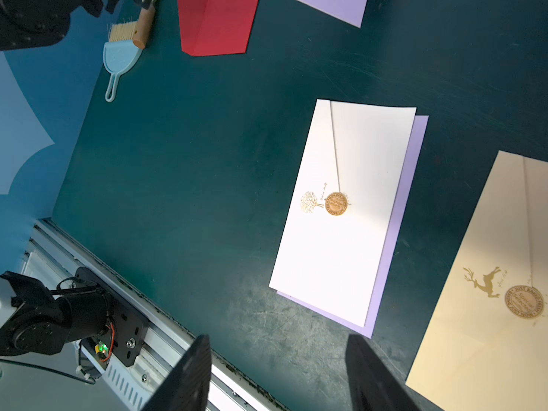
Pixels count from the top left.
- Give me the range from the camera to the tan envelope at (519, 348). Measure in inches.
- around 8.3 in
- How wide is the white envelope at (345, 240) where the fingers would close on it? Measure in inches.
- around 4.4 in
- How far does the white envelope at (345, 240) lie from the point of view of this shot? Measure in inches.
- around 11.0 in
